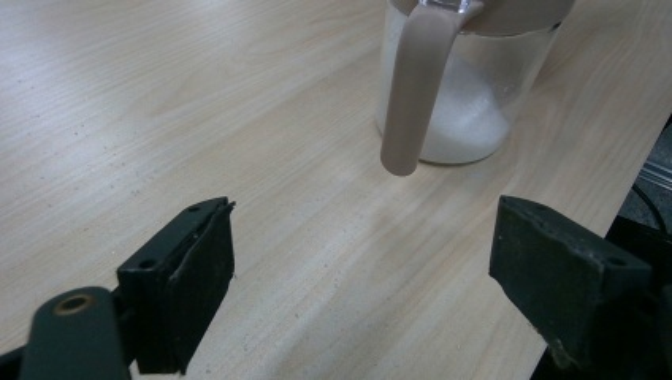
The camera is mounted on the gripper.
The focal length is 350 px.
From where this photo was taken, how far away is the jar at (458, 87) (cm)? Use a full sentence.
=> From where the picture was taken, the jar at (458, 87) is about 15.3 cm away.
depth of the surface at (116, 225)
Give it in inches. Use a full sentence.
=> Relative to the camera, the surface at (116, 225) sits at a depth of 6.6 in.
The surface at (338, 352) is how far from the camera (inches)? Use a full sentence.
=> The surface at (338, 352) appears at a camera distance of 5.1 in.
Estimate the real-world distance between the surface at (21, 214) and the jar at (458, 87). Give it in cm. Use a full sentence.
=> Measured in 3D, the distance from the surface at (21, 214) to the jar at (458, 87) is 22.1 cm.
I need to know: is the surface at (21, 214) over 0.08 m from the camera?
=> Yes
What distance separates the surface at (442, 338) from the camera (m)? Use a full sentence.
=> The distance between the lens and the surface at (442, 338) is 0.134 m.
